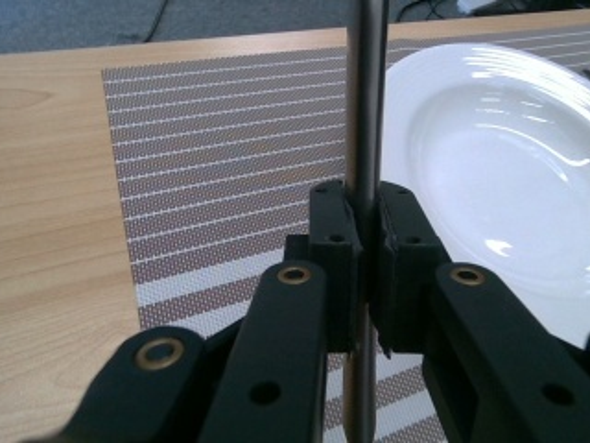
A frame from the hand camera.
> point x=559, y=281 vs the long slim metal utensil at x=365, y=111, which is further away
point x=559, y=281
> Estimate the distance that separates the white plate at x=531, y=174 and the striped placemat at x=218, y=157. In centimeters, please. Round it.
20 cm
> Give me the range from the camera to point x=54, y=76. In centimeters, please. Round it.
26 cm
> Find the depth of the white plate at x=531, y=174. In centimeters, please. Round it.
25 cm
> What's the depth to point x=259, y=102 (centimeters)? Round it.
27 cm
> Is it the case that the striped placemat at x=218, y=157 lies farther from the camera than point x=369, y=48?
yes
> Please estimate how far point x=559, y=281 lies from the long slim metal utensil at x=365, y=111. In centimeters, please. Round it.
19 cm
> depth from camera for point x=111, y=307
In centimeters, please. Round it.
19 cm
